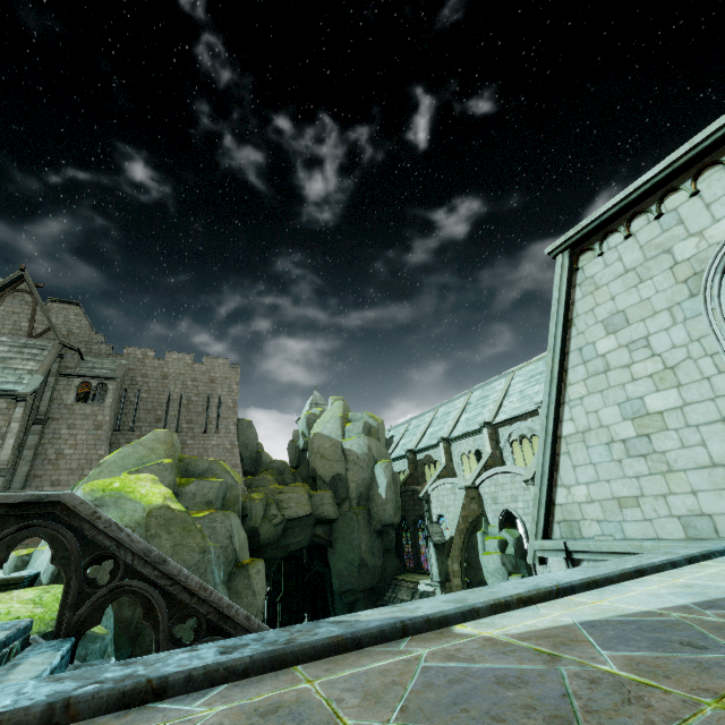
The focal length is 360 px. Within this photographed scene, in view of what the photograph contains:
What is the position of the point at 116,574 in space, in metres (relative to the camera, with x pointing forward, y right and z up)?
(3.86, -2.62, -2.26)

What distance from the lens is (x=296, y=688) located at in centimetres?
176

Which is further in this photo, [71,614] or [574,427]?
[574,427]

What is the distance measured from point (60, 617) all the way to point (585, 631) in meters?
4.59

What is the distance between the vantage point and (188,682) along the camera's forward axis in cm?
181

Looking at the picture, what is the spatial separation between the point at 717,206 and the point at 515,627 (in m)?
7.29

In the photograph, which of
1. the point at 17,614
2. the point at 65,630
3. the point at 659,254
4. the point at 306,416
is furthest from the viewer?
the point at 306,416

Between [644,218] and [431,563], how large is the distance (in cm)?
2405

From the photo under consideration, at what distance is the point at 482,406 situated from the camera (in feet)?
118

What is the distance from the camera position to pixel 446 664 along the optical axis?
6.21ft

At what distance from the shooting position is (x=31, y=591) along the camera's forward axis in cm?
823

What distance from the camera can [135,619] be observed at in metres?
9.95

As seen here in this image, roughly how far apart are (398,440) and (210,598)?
45.1 metres

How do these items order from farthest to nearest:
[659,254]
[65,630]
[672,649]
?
[659,254]
[65,630]
[672,649]

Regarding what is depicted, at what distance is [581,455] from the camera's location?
7.37 metres

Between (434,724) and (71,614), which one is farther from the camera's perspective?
(71,614)

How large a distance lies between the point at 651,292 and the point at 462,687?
743cm

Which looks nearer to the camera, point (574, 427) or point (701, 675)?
point (701, 675)

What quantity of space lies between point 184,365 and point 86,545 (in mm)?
32279

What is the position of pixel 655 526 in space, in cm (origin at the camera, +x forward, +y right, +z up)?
(613, 495, -277)

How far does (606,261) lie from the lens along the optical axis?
7.38 meters

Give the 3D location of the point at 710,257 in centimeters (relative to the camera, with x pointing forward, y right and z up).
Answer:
(589, 566, 170)

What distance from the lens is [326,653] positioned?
2129mm
